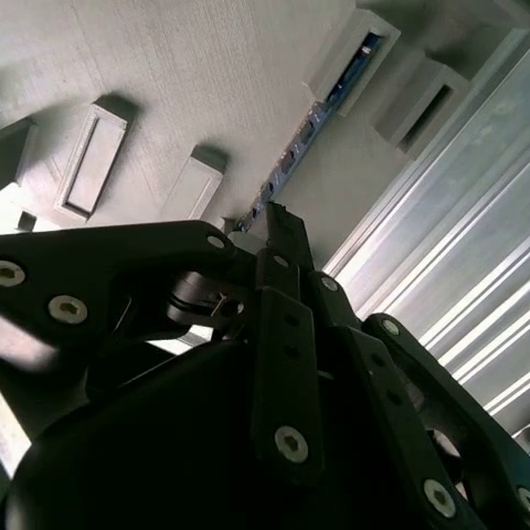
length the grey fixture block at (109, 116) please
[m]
0.060 meters
